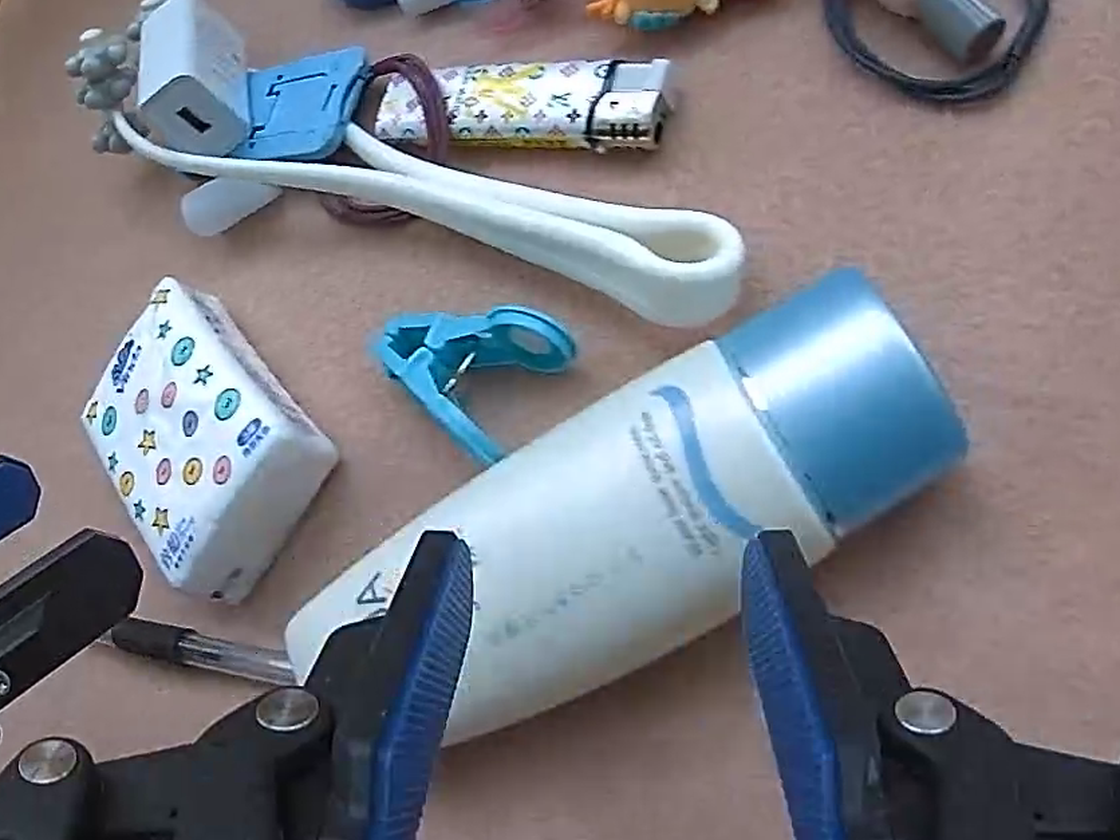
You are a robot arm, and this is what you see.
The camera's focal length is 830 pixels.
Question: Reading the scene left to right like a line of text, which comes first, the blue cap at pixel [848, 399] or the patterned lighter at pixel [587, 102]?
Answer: The patterned lighter.

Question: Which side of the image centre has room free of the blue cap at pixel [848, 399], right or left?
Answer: Left.

